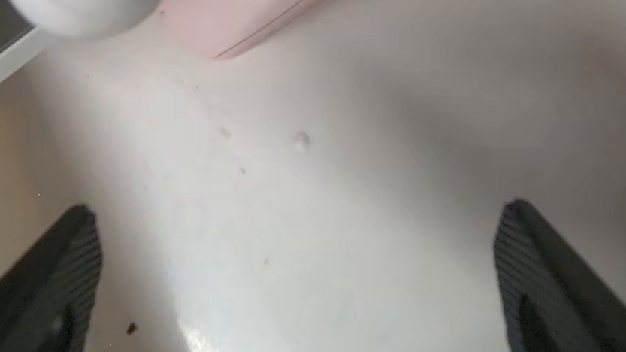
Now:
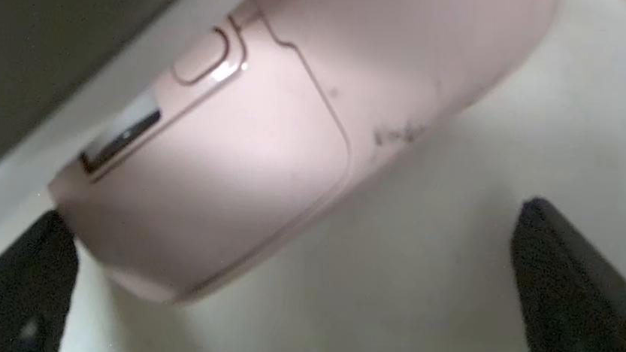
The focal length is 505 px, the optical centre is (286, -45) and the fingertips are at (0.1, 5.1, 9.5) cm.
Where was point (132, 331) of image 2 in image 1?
[189, 80]
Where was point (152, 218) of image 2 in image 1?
[204, 11]
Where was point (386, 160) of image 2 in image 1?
out of view
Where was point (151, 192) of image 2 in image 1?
out of view
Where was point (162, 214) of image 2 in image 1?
[209, 8]
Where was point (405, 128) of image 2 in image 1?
out of view
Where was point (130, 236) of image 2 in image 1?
[192, 22]
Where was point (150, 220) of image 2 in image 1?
[203, 11]
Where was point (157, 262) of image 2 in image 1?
[204, 37]
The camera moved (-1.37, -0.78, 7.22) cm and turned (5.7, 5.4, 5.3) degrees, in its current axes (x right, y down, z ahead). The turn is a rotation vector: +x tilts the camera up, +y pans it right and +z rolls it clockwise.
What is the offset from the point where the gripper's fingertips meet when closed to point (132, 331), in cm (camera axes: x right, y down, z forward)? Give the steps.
Same point in image 1: (189, 80)
Lens distortion: small
Without the rotation = (189, 80) rotated by (-5.7, -5.4, -5.3) degrees = (150, 150)
Shift in y = 150 − 331 = -181 px
Pixels from centre = 150 − (-45) = 195 px
Depth = (focal length × move down − pixels from centre × move ahead) ÷ shift = (505 × (-0.78) − 195 × 7.22) ÷ (-181) = (-393.9 − 1407.9) ÷ (-181) = -1801.8 ÷ (-181) = 10.0 cm
Right of the camera ≈ -3.0 cm
Down from the camera ≈ 6.9 cm
From the fingertips = (right, down, depth) − fingertips = (-3.0, 6.9, 10.0) − (0.1, 5.1, 9.5) = (-3.1, 1.8, 0.5) cm
Between the fingers? no
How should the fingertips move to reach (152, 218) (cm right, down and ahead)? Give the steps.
Same point in image 1: (204, 11)
Lens distortion: small
Without the rotation = (204, 11) rotated by (-5.7, -5.4, -5.3) degrees = (161, 74)
Shift in y = 74 − 218 = -144 px
Pixels from centre = 74 − (-45) = 119 px
Depth = (focal length × move down − pixels from centre × move ahead) ÷ shift = (505 × (-0.78) − 119 × 7.22) ÷ (-144) = (-393.9 − 859.18) ÷ (-144) = -1253.08 ÷ (-144) = 8.7 cm
Right of the camera ≈ -2.3 cm
Down from the camera ≈ 4.2 cm
From the fingertips = (right, down, depth) − fingertips = (-2.3, 4.2, 8.7) − (0.1, 5.1, 9.5) = (-2.4, -0.9, -0.8) cm
Between the fingers? maybe
